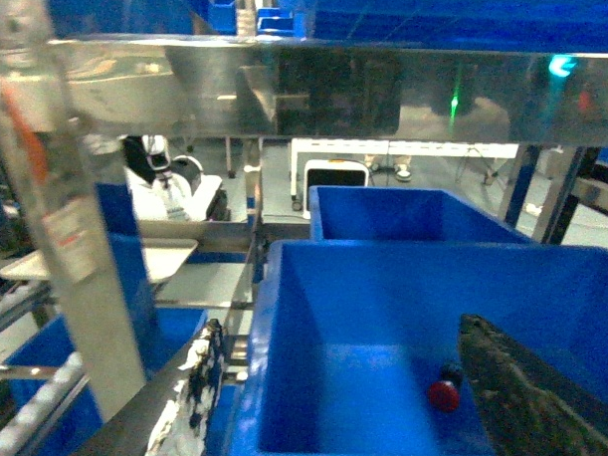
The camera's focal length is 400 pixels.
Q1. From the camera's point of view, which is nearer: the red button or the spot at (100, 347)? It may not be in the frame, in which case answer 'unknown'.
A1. The spot at (100, 347)

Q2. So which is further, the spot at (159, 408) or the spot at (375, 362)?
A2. The spot at (375, 362)

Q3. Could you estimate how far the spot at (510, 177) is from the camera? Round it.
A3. Around 93 centimetres

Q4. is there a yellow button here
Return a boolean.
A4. False

